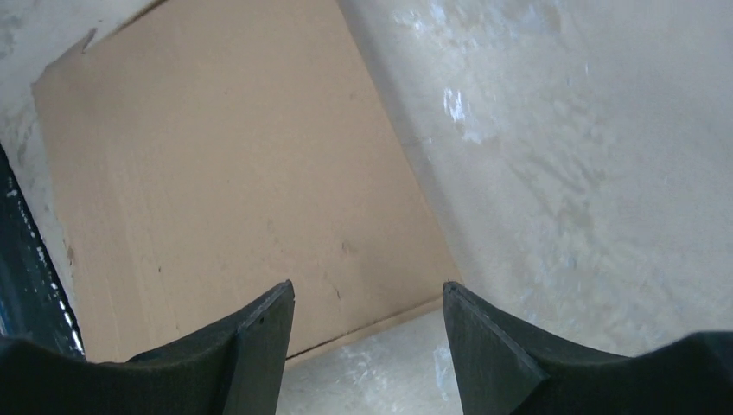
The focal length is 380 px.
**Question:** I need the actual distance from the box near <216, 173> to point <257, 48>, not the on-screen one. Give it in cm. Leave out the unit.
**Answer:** 8.1

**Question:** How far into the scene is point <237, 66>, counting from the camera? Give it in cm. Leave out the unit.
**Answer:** 23.4

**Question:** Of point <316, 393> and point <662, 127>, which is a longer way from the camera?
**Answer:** point <316, 393>

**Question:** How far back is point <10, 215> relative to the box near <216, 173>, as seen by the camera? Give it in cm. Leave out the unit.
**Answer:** 13.0

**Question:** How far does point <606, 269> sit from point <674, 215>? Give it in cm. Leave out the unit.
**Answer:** 4.8

